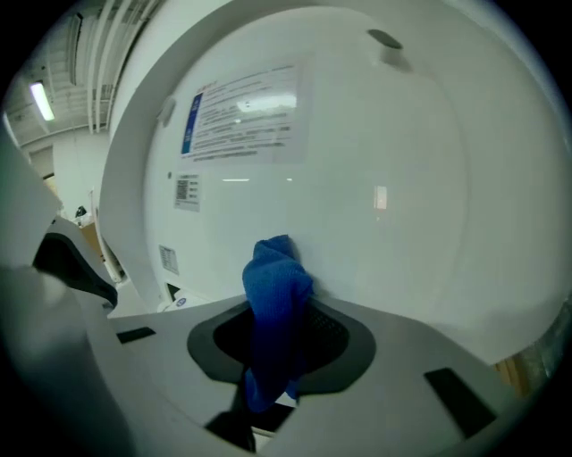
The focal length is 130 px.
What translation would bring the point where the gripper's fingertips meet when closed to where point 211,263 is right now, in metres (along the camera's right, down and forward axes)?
(-0.071, -0.015, 0.024)

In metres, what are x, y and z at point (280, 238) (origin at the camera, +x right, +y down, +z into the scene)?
(-0.003, 0.008, 0.096)

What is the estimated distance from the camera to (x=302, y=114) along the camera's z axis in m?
0.079

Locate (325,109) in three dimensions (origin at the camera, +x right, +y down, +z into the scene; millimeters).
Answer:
(28, -82, 73)

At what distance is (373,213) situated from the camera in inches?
2.91

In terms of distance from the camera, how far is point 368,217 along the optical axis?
2.96 inches

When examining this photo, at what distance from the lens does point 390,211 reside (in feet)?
0.228

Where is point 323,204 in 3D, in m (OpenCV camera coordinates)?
(0.025, -0.015, 0.085)

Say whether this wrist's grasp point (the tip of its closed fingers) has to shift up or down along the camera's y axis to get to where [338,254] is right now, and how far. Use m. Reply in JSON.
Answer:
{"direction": "up", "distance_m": 0.035}

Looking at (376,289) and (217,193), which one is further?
(217,193)

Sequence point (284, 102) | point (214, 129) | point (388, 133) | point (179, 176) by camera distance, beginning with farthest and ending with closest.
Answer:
point (179, 176)
point (214, 129)
point (284, 102)
point (388, 133)

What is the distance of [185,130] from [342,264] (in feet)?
0.693

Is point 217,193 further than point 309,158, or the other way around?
point 217,193

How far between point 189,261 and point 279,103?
0.189 m

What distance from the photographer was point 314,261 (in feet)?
0.305

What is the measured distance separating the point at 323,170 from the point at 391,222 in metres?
0.054

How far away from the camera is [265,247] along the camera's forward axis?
0.338 ft

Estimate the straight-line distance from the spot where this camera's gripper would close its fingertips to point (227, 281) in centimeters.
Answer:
5.6

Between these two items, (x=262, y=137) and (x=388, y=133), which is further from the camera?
(x=262, y=137)

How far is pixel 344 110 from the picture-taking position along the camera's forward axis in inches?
2.70

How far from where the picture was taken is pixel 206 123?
0.106m

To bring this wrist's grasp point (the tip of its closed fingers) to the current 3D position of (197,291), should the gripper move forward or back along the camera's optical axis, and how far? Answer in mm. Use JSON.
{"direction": "forward", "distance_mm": 46}

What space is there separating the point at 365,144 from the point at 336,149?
0.019m

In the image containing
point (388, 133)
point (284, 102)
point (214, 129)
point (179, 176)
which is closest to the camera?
point (388, 133)

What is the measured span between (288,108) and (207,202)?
0.107 m

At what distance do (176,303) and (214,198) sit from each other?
0.737 feet

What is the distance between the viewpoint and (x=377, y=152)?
66 millimetres
